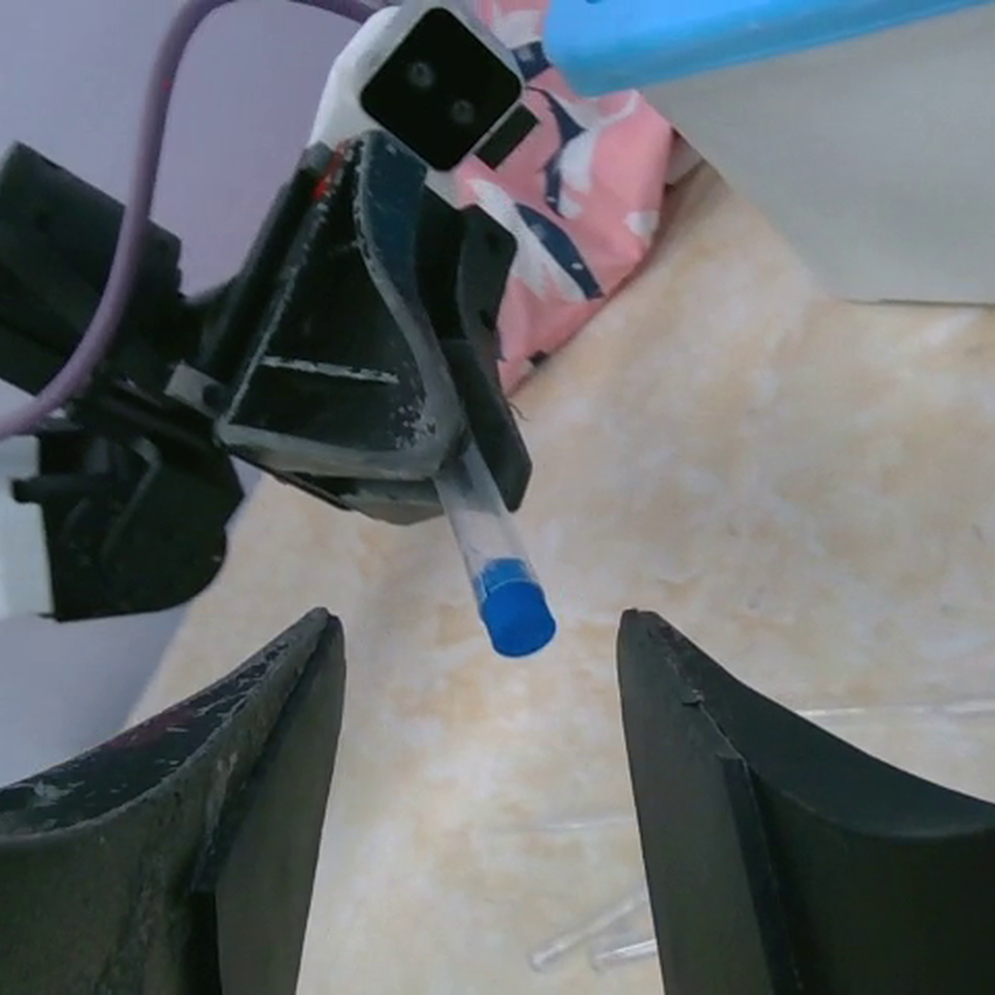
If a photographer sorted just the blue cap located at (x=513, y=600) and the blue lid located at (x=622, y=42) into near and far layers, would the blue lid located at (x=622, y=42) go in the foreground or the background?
the background
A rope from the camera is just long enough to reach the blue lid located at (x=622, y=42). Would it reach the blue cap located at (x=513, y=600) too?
yes
